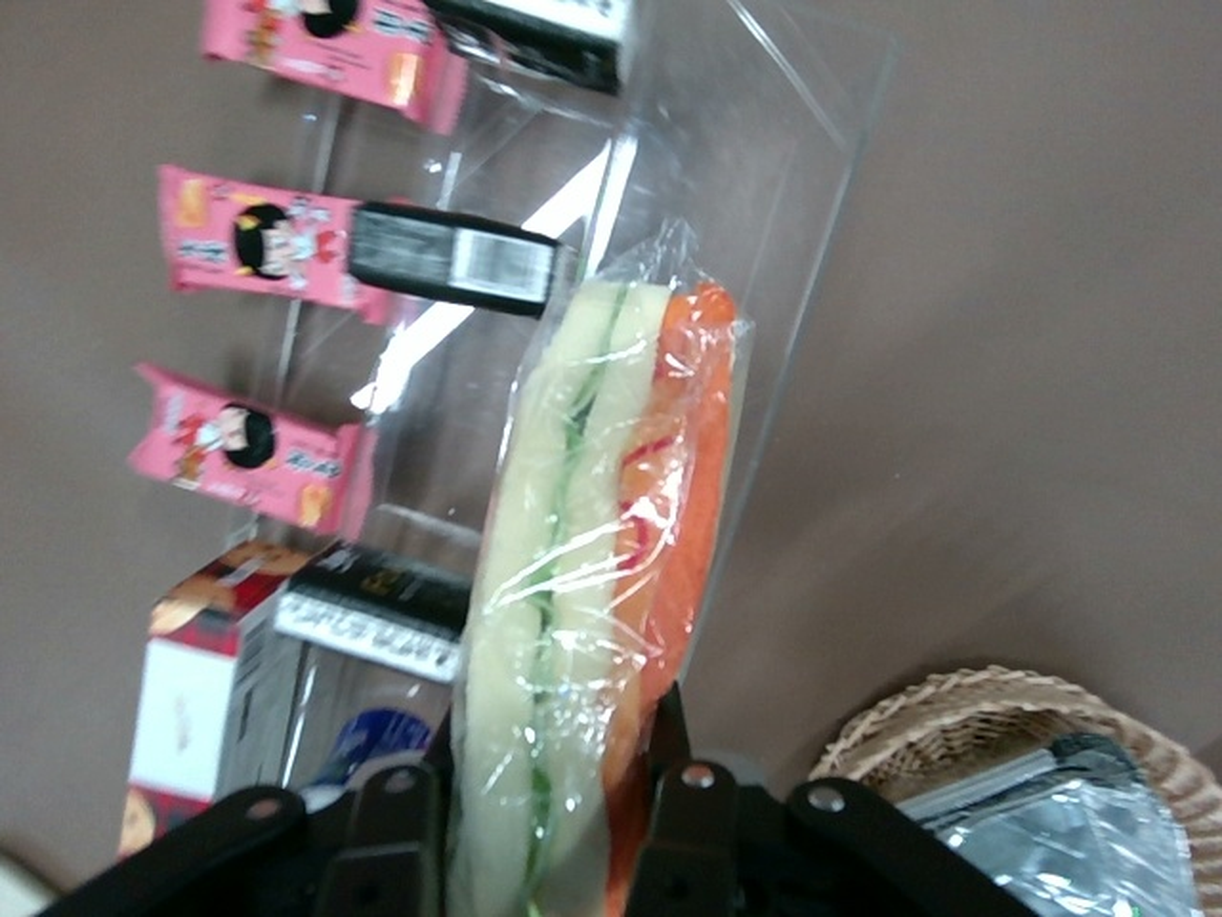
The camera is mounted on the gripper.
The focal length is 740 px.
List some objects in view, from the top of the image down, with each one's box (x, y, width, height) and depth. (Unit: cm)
pink snack packet: [202, 0, 264, 136], 31.4 cm
clear plastic container: [256, 0, 639, 573], 37.0 cm
pink snack packet: [158, 166, 233, 159], 33.2 cm
pink snack packet: [128, 363, 244, 172], 35.2 cm
red white cardboard box: [120, 541, 189, 315], 32.8 cm
woven wicker basket: [811, 667, 411, 250], 41.8 cm
silver plastic package: [901, 736, 300, 181], 37.5 cm

